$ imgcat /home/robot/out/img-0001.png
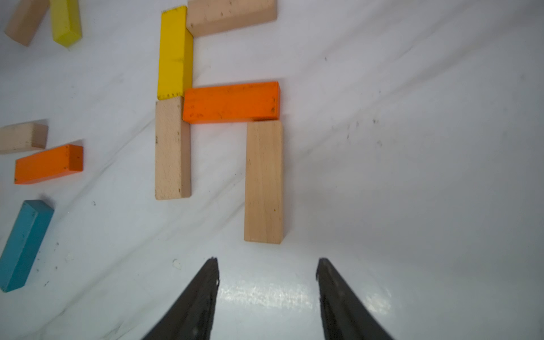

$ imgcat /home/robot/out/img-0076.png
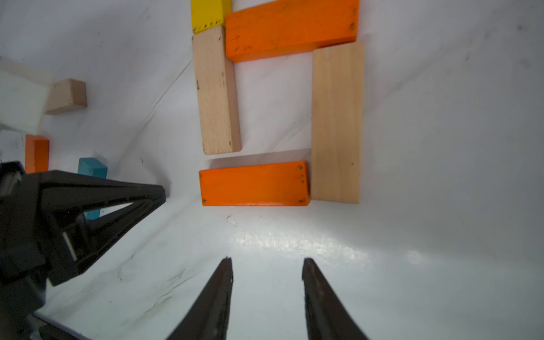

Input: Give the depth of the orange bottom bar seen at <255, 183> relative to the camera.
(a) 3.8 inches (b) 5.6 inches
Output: (b) 5.6 inches
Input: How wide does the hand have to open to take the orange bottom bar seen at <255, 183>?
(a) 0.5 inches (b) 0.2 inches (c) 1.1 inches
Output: (c) 1.1 inches
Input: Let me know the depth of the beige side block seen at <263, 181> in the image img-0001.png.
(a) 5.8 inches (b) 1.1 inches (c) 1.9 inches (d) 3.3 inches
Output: (a) 5.8 inches
